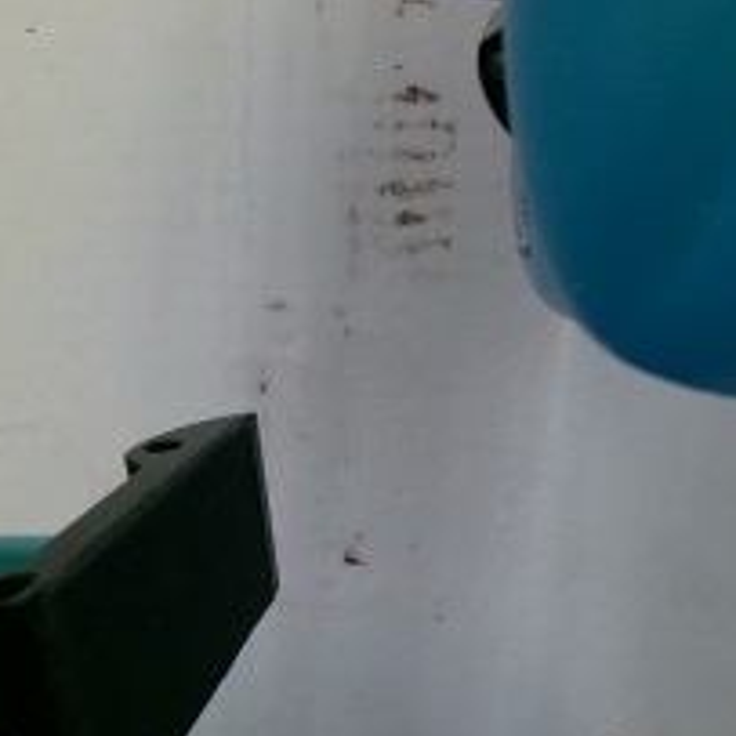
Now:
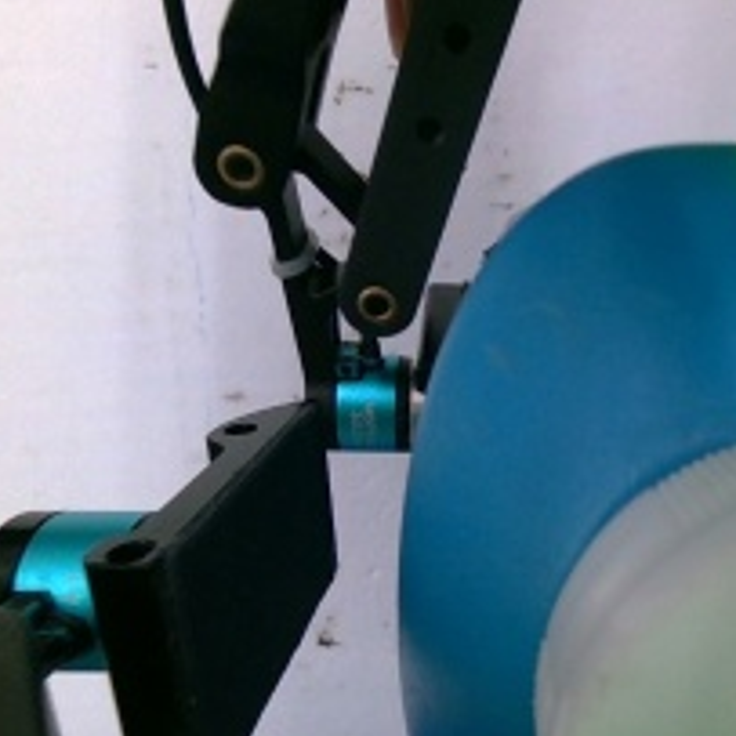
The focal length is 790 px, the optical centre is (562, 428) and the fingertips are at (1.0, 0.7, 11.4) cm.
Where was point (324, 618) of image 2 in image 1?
[352, 535]
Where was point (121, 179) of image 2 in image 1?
[178, 78]
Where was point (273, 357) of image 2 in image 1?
[319, 268]
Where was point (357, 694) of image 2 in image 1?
[379, 614]
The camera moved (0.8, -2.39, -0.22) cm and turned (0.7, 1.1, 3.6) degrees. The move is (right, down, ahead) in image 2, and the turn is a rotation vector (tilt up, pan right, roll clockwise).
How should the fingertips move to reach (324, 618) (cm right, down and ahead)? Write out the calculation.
Same point in image 1: (352, 535)
Lens distortion: small
Corrected for the turn = (352, 535) rotated by (-0.7, -1.1, -3.6) degrees = (343, 559)
Parallax in y = 559 − 618 = -59 px
Pixels from centre = 559 − 428 = 131 px
Depth = (focal length × move down − pixels from centre × move ahead) ÷ parallax = (790 × (-2.39) − 131 × (-0.22)) ÷ (-59) = (-1888.1 − (-28.82)) ÷ (-59) = -1859.28 ÷ (-59) = 31.5 cm
Right of the camera = (x − centre x) × depth ÷ focal length = (324 − 562) × 31.5 ÷ 790 = -9.5 cm
Down from the camera = (y − centre y) × depth ÷ focal length = (618 − 428) × 31.5 ÷ 790 = 7.6 cm
Offset = (right, down, depth) − fingertips = (-9.5, 7.6, 31.5) − (1.0, 0.7, 11.4) = (-10.5, 6.9, 20.1) cm
Between the fingers? no
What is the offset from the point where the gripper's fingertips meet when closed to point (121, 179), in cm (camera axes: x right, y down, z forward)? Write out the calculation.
Same point in image 1: (178, 78)
Lens distortion: small
Corrected for the turn = (178, 78) rotated by (-0.7, -1.1, -3.6) degrees = (140, 111)
Parallax in y = 111 − 179 = -68 px
Pixels from centre = 111 − 428 = -317 px
Depth = (focal length × move down − pixels from centre × move ahead) ÷ parallax = (790 × (-2.39) − (-317) × (-0.22)) ÷ (-68) = (-1888.1 − 69.74) ÷ (-68) = -1957.84 ÷ (-68) = 28.8 cm
Right of the camera ≈ -16.2 cm
Down from the camera ≈ -9.2 cm
Offset = (right, down, depth) − fingertips = (-16.2, -9.2, 28.8) − (1.0, 0.7, 11.4) = (-17.2, -9.9, 17.4) cm
Between the fingers? no
